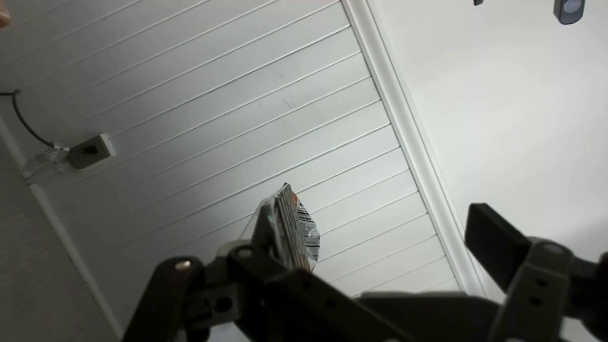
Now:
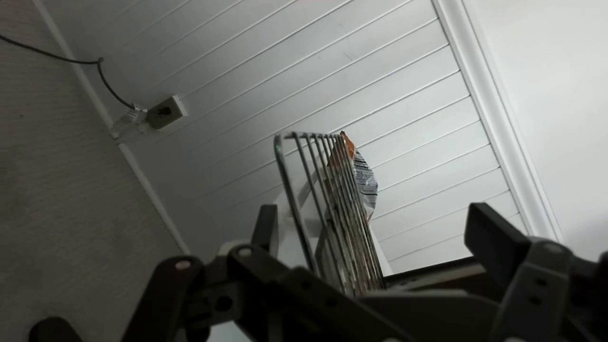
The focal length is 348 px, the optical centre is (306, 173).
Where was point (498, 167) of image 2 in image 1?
[426, 213]
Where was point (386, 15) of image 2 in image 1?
[325, 70]
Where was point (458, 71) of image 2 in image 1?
[389, 124]
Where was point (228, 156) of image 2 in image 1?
[160, 199]
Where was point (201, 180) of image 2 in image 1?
[127, 225]
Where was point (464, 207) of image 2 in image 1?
[395, 253]
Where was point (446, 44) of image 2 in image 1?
[378, 100]
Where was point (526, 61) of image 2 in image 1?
[446, 119]
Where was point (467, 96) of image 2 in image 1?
[397, 146]
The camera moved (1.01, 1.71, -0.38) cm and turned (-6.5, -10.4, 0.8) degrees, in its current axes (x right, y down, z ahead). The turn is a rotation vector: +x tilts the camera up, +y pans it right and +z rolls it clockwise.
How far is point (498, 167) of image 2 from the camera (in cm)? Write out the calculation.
Same point in image 1: (426, 213)
Lens distortion: small
With the camera's turn undone = (426, 213) rotated by (6.5, 10.4, -0.8) degrees = (502, 173)
Shift in y = 173 - 167 = 6 px, too small to triangulate
Estimated depth ~ 110.0 cm
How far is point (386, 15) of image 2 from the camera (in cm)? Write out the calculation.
Same point in image 1: (325, 70)
Lens distortion: small
With the camera's turn undone = (325, 70) rotated by (6.5, 10.4, -0.8) degrees = (390, 21)
Shift in y = 21 - 15 = 6 px, too small to triangulate
Estimated depth ~ 102.7 cm
